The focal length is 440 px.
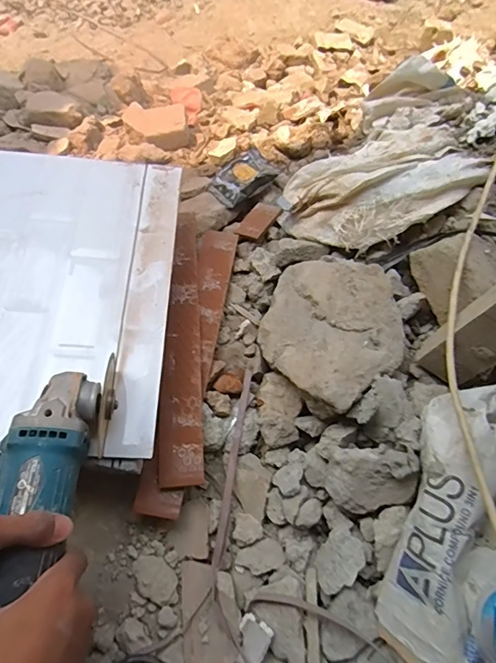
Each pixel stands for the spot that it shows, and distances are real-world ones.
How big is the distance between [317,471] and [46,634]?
30.3 cm

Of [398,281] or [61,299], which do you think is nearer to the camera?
[61,299]

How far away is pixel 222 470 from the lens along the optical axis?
54.7 cm

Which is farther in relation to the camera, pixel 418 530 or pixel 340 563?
pixel 340 563

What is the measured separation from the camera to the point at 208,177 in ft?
2.59

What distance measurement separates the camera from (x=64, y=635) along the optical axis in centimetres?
29.9

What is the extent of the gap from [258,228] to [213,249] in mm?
78

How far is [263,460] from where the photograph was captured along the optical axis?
21.30 inches

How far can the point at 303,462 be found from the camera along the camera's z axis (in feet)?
1.71

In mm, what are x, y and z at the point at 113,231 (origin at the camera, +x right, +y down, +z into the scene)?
(-172, -128, 558)

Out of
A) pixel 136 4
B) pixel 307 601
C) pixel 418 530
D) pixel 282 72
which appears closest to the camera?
pixel 418 530

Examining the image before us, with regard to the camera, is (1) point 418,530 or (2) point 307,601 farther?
(2) point 307,601

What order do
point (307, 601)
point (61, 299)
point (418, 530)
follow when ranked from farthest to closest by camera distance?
point (61, 299) > point (307, 601) > point (418, 530)

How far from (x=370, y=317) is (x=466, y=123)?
0.33 metres

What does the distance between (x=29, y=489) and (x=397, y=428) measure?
0.35 m

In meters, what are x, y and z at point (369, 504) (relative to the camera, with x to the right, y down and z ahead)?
(0.128, 0.182, 0.471)

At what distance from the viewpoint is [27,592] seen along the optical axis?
317mm

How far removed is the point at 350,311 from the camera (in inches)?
20.52

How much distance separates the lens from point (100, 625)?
18.53 inches

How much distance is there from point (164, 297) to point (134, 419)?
0.488ft

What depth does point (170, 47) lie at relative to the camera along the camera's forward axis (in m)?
1.15

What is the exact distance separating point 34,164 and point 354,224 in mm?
439

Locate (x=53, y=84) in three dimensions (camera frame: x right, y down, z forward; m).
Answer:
(-0.452, -0.574, 1.011)
